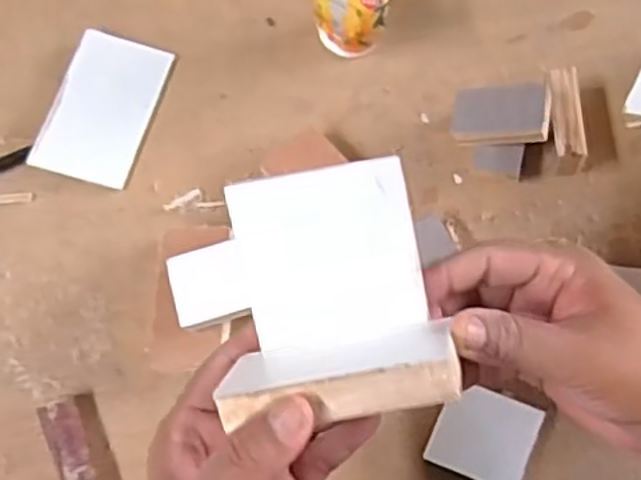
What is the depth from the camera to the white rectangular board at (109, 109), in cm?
52.8
